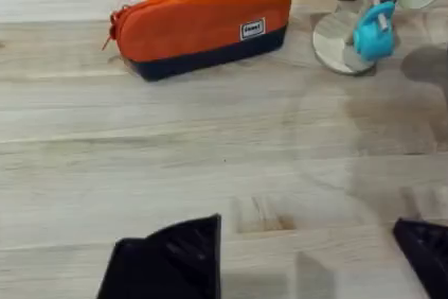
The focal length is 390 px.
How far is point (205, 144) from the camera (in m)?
0.514
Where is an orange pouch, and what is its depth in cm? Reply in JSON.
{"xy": [179, 36], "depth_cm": 48.6}
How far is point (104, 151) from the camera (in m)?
0.505
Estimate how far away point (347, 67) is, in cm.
54.6
